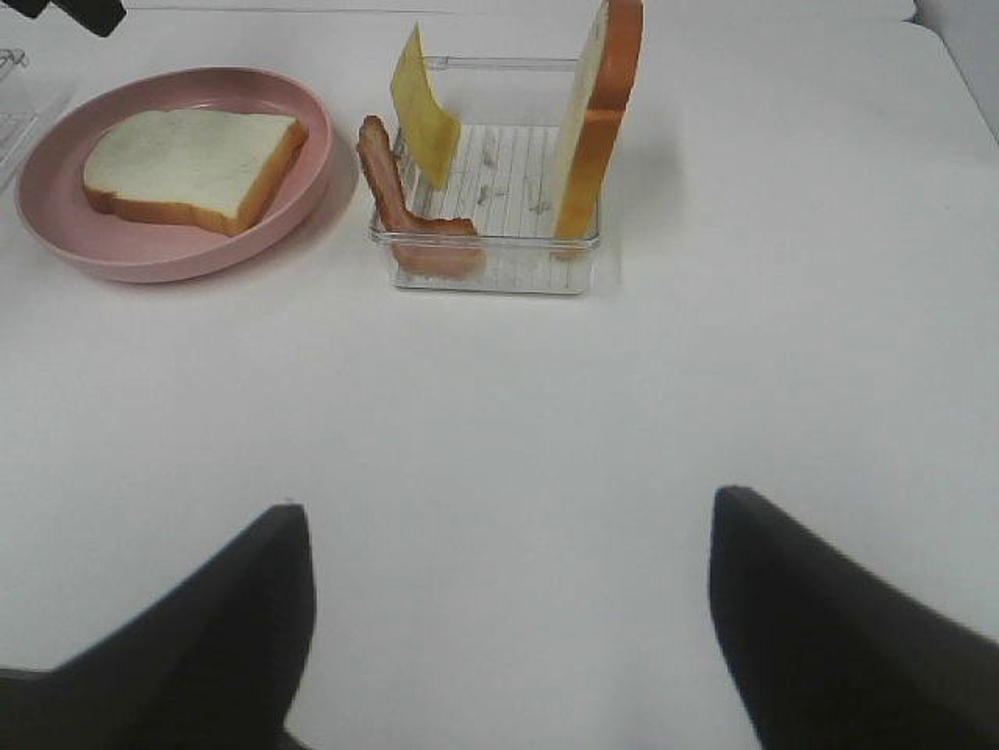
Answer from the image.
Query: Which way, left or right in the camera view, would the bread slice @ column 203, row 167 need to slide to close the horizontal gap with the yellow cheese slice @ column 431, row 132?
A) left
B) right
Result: B
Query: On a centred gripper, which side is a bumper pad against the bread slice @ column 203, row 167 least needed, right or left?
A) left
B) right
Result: B
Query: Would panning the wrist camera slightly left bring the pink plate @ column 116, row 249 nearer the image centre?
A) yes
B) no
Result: A
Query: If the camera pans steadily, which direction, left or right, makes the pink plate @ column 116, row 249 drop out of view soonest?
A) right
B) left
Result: A
